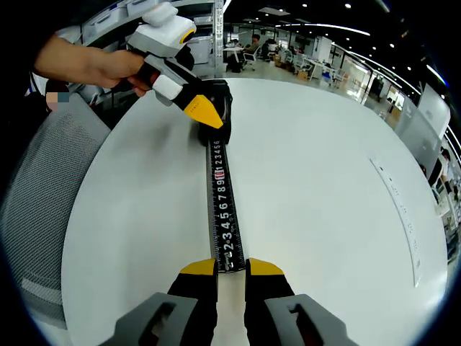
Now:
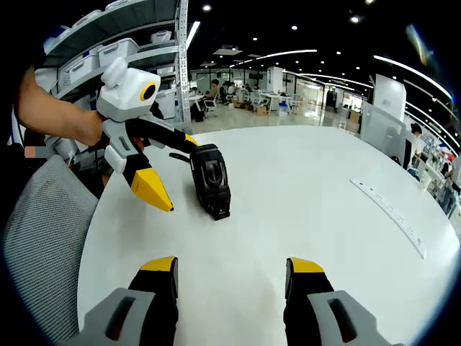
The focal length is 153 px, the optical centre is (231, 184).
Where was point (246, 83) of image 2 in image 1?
[291, 46]
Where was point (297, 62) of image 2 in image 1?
[347, 39]
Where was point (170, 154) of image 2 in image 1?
hidden
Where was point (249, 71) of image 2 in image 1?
[296, 35]
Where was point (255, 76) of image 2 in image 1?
[301, 41]
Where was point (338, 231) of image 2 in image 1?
[339, 206]
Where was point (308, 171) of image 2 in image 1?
[327, 134]
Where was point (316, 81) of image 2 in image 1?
[365, 64]
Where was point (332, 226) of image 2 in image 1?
[334, 197]
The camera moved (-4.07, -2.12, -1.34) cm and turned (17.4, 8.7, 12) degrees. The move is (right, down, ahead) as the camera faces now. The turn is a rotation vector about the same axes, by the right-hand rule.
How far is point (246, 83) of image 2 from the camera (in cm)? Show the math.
In image 1: (291, 46)
Lens distortion: too large to triangulate
Depth by eye ≈ 491.7 cm
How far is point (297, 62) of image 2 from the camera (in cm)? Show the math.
In image 1: (347, 39)
Lens distortion: too large to triangulate
Depth by eye ≈ 386.4 cm
